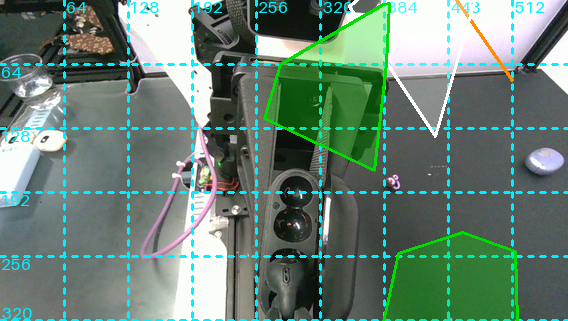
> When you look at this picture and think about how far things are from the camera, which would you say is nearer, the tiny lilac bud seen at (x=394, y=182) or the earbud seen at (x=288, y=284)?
The earbud
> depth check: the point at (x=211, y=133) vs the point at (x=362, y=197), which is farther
The point at (x=362, y=197)
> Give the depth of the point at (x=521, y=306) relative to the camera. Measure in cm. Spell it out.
Forty centimetres
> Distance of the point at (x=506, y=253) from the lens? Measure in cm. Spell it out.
Forty-four centimetres
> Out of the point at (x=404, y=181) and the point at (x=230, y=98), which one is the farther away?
The point at (x=404, y=181)
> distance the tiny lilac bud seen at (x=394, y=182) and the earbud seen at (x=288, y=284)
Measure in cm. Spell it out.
Forty-four centimetres
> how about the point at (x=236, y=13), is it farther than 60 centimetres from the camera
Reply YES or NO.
NO
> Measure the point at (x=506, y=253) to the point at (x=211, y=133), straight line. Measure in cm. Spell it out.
Forty-nine centimetres
